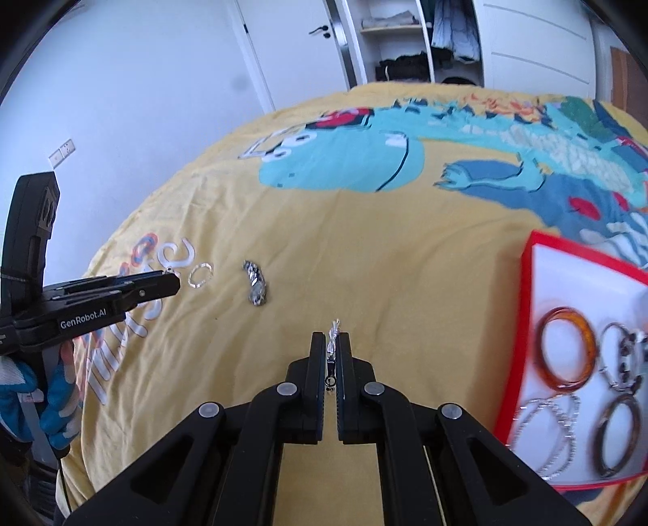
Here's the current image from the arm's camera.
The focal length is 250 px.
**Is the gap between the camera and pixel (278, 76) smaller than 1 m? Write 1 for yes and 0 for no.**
0

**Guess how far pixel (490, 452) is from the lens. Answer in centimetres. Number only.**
4.5

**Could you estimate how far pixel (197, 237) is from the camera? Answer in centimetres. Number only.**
35.4

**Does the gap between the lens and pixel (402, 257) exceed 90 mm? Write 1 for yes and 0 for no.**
1

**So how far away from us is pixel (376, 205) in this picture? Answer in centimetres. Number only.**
28.9

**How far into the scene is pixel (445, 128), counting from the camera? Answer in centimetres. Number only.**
41.2

